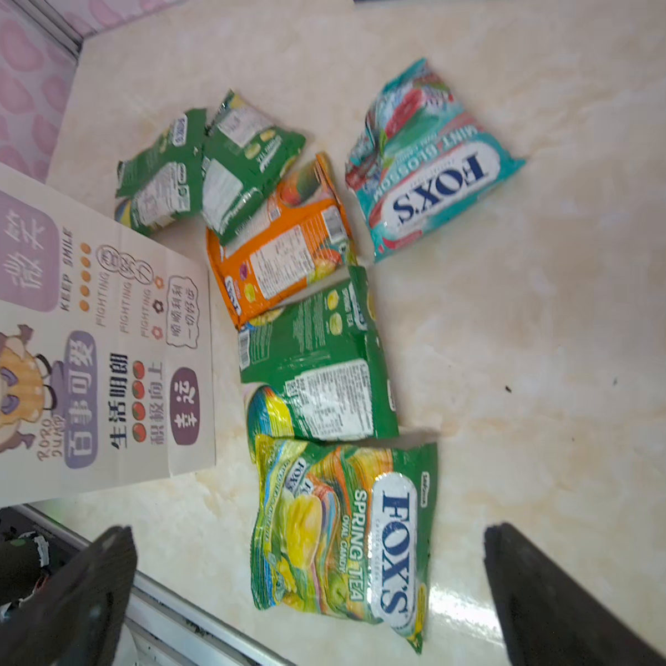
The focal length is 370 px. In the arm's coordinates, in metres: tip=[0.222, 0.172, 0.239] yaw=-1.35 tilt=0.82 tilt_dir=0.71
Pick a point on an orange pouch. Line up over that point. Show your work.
Orange pouch: pixel (293, 243)
Going straight down, the gripper lands at: (427, 470)
Gap right in the image ≈ -0.106 m
Gap up in the image ≈ 0.188 m
Image right, in the arm's axes = (cos(yaw), sin(yaw)) = (cos(-1.35), sin(-1.35)) = (0.219, -0.976)
Image up, in the arm's axes = (-sin(yaw), cos(yaw)) = (0.976, 0.219)
Move = gap right × image right + gap up × image up = -0.106 × (0.219, -0.976) + 0.188 × (0.976, 0.219) = (0.160, 0.145) m
Target = tip + move = (0.222, 0.172) + (0.160, 0.145) = (0.382, 0.317) m
Distance to move = √(0.160² + 0.145²) = 0.216 m
Lined up before moving (within 0.02 m)? 0.216 ≥ 0.02, so no
